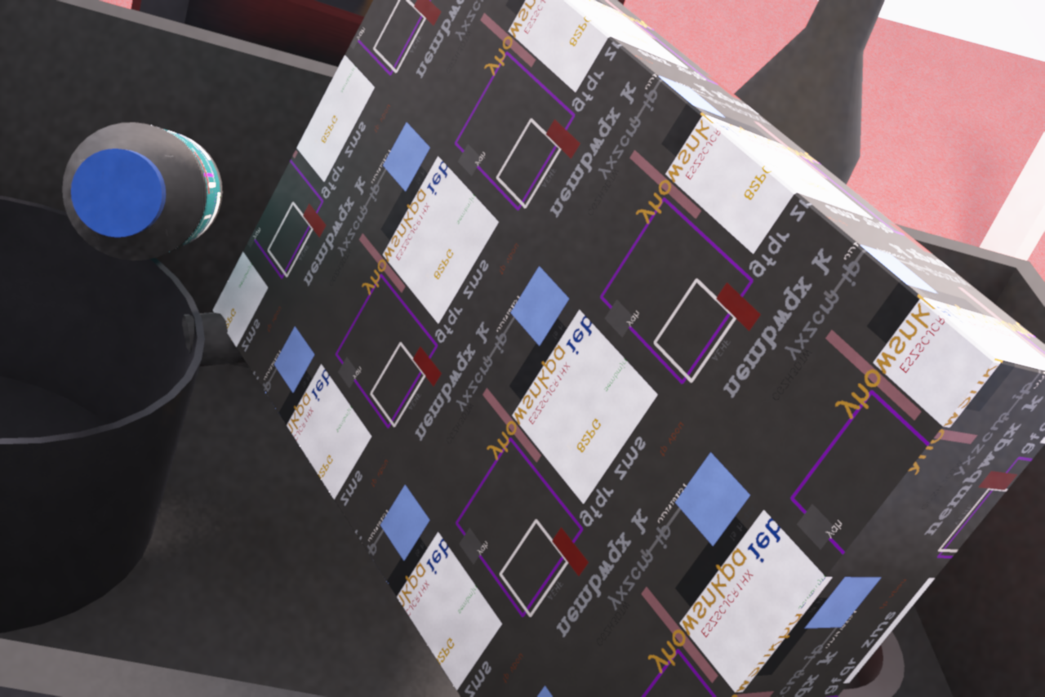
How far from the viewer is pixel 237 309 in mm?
570

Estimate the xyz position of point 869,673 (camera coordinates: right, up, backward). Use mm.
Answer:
(164, -154, -659)

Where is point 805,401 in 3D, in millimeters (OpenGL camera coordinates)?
(75, -14, -372)

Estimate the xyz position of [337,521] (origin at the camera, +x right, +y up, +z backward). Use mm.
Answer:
(-85, -80, -644)

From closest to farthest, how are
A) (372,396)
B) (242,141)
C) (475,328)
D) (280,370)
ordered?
(475,328)
(372,396)
(280,370)
(242,141)

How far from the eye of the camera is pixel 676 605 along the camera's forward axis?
1.293 feet

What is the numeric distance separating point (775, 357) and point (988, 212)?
13.073ft

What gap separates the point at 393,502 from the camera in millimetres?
486

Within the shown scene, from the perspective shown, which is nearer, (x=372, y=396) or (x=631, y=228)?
(x=631, y=228)

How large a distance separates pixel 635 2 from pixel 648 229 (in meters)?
4.518

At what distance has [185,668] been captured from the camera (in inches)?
21.37

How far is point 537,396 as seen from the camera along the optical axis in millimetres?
443

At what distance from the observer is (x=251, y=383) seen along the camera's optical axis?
71.1cm

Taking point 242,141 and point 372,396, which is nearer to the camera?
point 372,396

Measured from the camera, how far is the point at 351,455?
0.506 meters

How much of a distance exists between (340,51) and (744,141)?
155.9 centimetres

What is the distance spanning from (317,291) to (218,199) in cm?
9.6

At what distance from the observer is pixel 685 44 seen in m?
4.550

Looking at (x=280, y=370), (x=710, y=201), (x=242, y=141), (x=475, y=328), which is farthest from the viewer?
(x=242, y=141)

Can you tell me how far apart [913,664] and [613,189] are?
372 mm

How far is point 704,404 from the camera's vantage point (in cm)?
39.6

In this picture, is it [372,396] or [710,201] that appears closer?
[710,201]

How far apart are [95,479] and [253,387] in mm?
203
